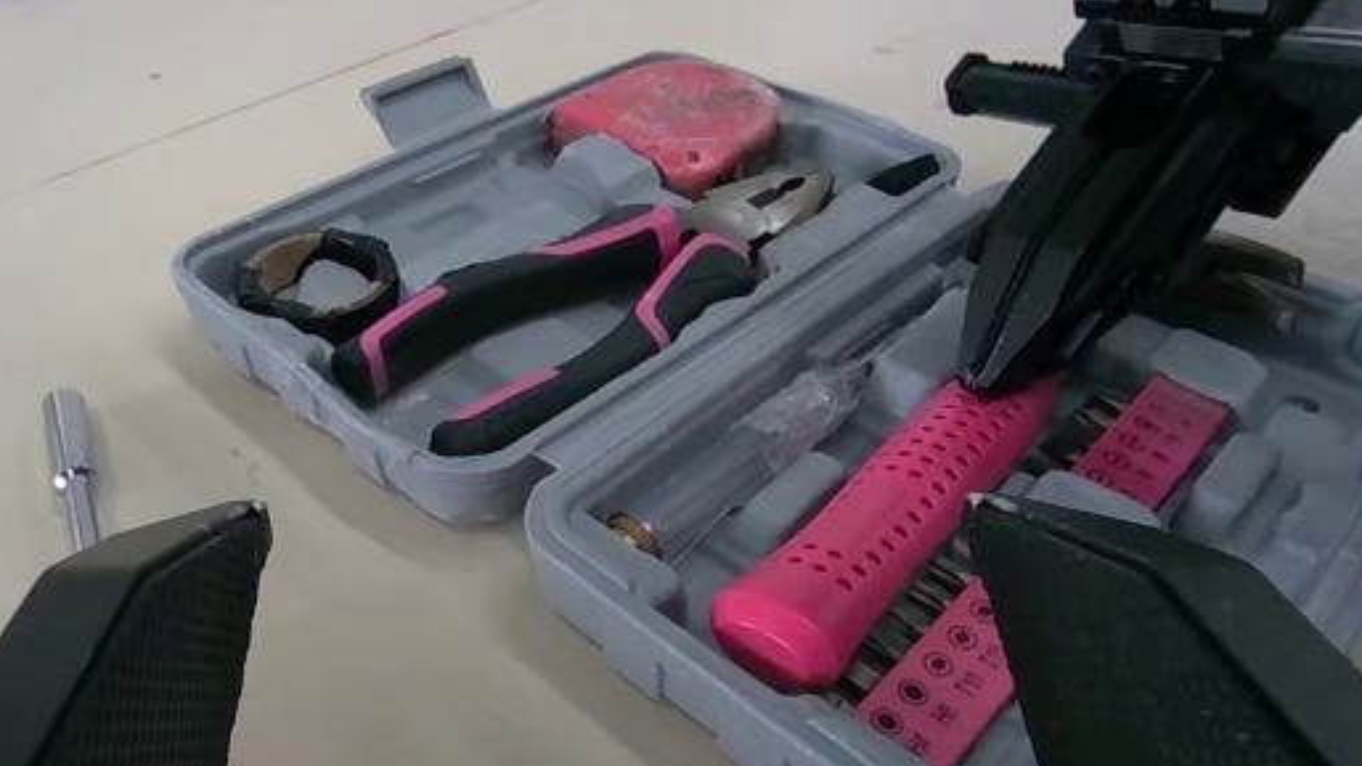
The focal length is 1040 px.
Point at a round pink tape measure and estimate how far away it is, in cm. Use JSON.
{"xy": [661, 115], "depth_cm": 32.6}
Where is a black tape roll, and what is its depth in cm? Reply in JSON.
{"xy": [261, 287], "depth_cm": 26.8}
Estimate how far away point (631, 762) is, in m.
0.174
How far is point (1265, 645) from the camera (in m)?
0.065
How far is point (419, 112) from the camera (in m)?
0.322
